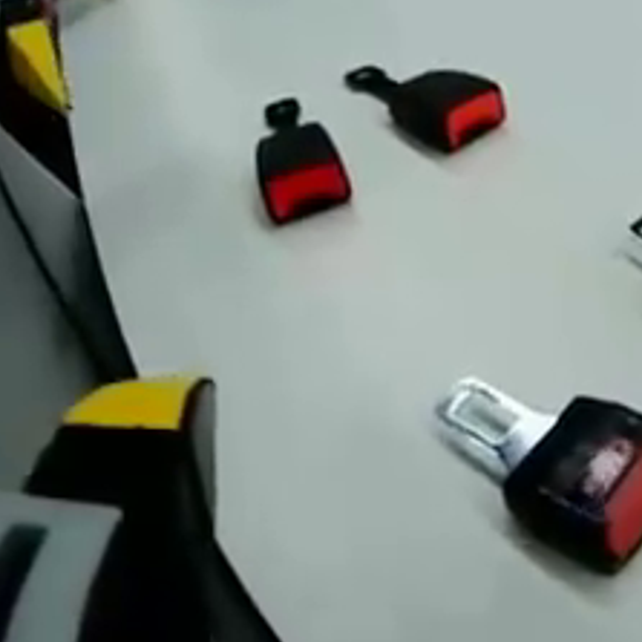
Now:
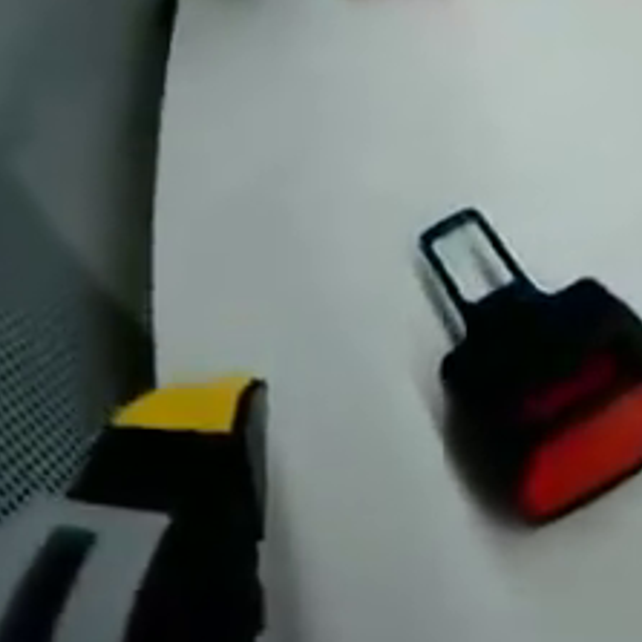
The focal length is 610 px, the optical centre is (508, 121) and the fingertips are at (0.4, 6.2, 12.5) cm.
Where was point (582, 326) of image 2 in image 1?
[590, 425]
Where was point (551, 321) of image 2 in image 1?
[564, 431]
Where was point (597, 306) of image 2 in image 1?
[594, 410]
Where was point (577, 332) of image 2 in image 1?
[588, 430]
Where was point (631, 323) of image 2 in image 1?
[624, 412]
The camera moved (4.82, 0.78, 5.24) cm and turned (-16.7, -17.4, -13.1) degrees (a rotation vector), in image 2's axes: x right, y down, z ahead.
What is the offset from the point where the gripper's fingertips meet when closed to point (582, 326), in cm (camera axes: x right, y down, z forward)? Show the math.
In image 1: (590, 425)
Lens distortion: noticeable, but triangulation still works here
With the camera's turn undone = (590, 425) rotated by (16.7, 17.4, 13.1) degrees = (721, 271)
Shift in x = 721 - 582 = 139 px
Pixels from centre = 721 - 508 = 213 px
Depth = (focal length * move right - pixels from centre * move ahead) / shift = (610 * 4.82 - 213 * 5.24) / 139 = (2940.2 - 1116.12) / 139 = 1824.08 / 139 = 13.1 cm
Right of the camera: about 1.7 cm
Down from the camera: about 4.6 cm
Offset = (right, down, depth) - fingertips = (1.7, 4.6, 13.1) - (0.4, 6.2, 12.5) = (1.3, -1.6, 0.6) cm
Is that point where the fingertips would close? maybe
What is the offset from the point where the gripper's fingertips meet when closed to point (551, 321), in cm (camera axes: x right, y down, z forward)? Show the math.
In image 1: (564, 431)
Lens distortion: noticeable, but triangulation still works here
With the camera's turn undone = (564, 431) rotated by (16.7, 17.4, 13.1) degrees = (694, 267)
Shift in x = 694 - 551 = 143 px
Pixels from centre = 694 - 508 = 186 px
Depth = (focal length * move right - pixels from centre * move ahead) / shift = (610 * 4.82 - 186 * 5.24) / 143 = (2940.2 - 974.64) / 143 = 1965.56 / 143 = 13.7 cm
Right of the camera: about 1.0 cm
Down from the camera: about 4.7 cm
Offset = (right, down, depth) - fingertips = (1.0, 4.7, 13.7) - (0.4, 6.2, 12.5) = (0.6, -1.5, 1.2) cm
Is that point where the fingertips would close? maybe
